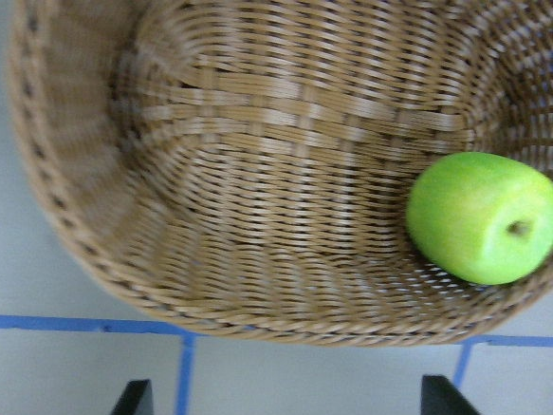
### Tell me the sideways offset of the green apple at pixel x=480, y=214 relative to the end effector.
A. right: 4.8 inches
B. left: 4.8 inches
A

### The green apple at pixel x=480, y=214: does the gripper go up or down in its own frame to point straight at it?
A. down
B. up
B

